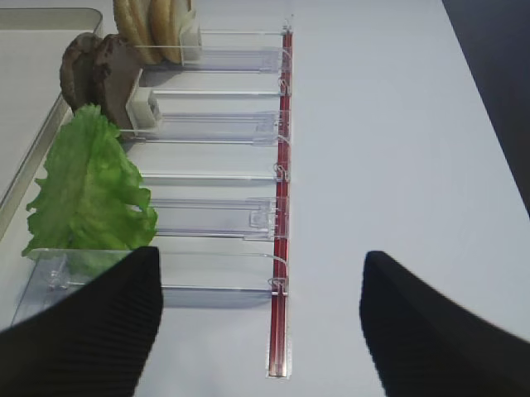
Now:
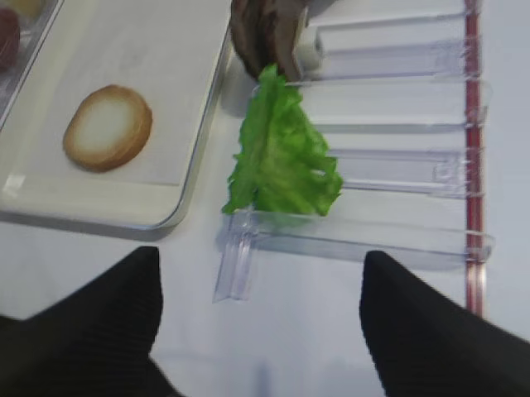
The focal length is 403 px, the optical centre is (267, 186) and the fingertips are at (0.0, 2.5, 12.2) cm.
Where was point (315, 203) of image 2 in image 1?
[131, 243]
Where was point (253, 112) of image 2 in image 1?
[66, 140]
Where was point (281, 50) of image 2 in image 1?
[111, 99]
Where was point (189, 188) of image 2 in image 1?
out of view
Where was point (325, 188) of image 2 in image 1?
[140, 224]
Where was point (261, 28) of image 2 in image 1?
[91, 77]
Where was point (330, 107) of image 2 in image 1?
[162, 162]
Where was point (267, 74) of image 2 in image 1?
[86, 109]
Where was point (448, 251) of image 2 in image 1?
[257, 289]
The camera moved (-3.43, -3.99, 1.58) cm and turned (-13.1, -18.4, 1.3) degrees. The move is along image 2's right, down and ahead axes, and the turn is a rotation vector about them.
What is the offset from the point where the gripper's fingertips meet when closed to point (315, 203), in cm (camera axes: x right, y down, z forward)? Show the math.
Same point in image 1: (131, 243)
Lens distortion: small
Without the rotation = (131, 243) rotated by (13.1, 18.4, -1.3) degrees = (266, 151)
Parallax in y = 151 − 203 = -52 px
Pixels from centre = 151 − 186 = -35 px
Depth = (focal length × move down − pixels from centre × move ahead) / parallax = (403 × (-3.99) − (-35) × 1.58) / (-52) = (-1607.97 − (-55.3)) / (-52) = -1552.67 / (-52) = 29.9 cm
Right of the camera = (x − centre x) × depth / focal length = (315 − 267) × 29.9 / 403 = 3.6 cm
Down from the camera = (y − centre y) × depth / focal length = (203 − 186) × 29.9 / 403 = 1.3 cm
Offset = (right, down, depth) − fingertips = (3.6, 1.3, 29.9) − (0.0, 2.5, 12.2) = (3.6, -1.2, 17.7) cm
Between the fingers? no
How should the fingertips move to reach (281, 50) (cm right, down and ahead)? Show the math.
Same point in image 1: (111, 99)
Lens distortion: small
Without the rotation = (111, 99) rotated by (13.1, 18.4, -1.3) degrees = (239, 8)
Parallax in x = 239 − 281 = -42 px
Pixels from centre = 239 − 267 = -28 px
Depth = (focal length × move right − pixels from centre × move ahead) / parallax = (403 × (-3.43) − (-28) × 1.58) / (-42) = (-1382.29 − (-44.24)) / (-42) = -1338.05 / (-42) = 31.9 cm
Right of the camera = (x − centre x) × depth / focal length = (281 − 267) × 31.9 / 403 = 1.1 cm
Down from the camera = (y − centre y) × depth / focal length = (50 − 186) × 31.9 / 403 = -10.8 cm
Offset = (right, down, depth) − fingertips = (1.1, -10.8, 31.9) − (0.0, 2.5, 12.2) = (1.1, -13.3, 19.7) cm
Between the fingers? no
